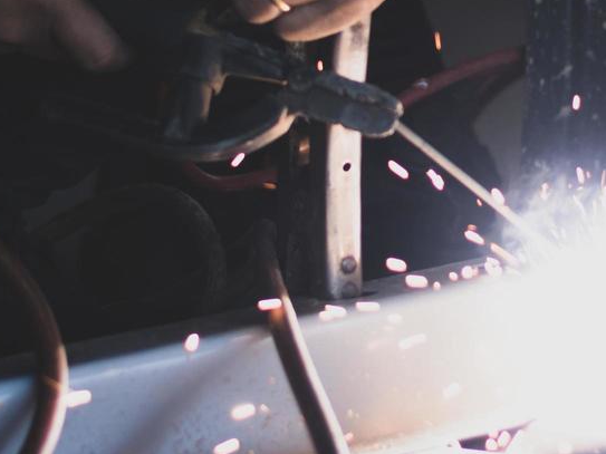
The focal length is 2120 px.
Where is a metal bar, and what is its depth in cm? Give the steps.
Location: (345, 177)
Opposite edges: (338, 299), (354, 23)
Size in the image = √((354 - 338)² + (299 - 23)²) = 276 px
Actual size ≈ 13.9 cm
Distance from the camera = focal length · actual size / size in the image = 2120 · 13.9 / 276 = 106.8 cm
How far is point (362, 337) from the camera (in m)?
1.029
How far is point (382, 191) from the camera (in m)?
1.418
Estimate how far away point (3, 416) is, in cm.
93.7
